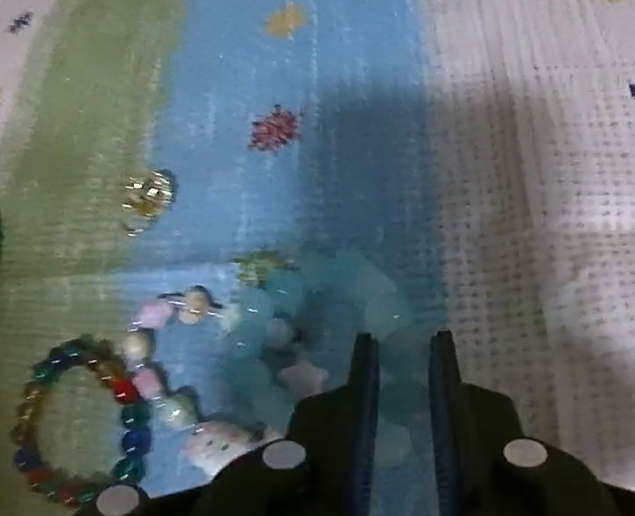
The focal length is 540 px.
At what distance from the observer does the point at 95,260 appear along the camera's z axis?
0.204 meters

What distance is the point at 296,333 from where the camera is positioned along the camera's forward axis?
6.65 inches

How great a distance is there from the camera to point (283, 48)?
0.718 feet

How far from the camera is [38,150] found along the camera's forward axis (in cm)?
24.1

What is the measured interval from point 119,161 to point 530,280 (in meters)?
0.171

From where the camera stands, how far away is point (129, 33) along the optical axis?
10.05 inches

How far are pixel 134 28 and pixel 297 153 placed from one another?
0.451 ft

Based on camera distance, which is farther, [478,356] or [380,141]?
[380,141]

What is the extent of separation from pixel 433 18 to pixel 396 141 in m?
0.063

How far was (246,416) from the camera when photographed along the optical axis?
16.3cm

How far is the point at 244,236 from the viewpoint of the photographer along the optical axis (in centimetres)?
18.7

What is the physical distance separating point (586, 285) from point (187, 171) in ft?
0.494

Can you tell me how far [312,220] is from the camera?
0.182 meters

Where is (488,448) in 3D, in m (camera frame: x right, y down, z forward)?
(0.026, 0.031, 0.078)

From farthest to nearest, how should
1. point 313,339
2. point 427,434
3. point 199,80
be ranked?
point 199,80
point 313,339
point 427,434

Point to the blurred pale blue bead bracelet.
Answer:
[320,296]

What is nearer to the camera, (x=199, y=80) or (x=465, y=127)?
(x=465, y=127)

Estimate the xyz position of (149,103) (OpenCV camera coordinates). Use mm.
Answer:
(-78, -68, 229)
